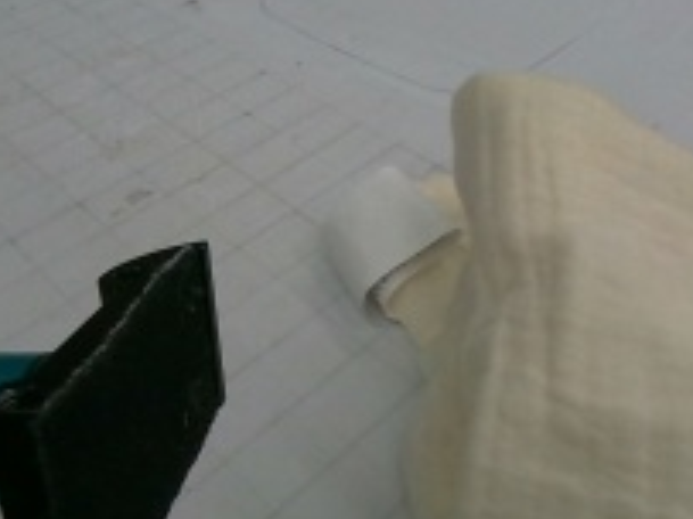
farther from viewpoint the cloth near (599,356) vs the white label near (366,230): white label
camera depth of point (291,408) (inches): 8
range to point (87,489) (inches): 3
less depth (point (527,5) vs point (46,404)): point (46,404)
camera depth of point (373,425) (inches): 7
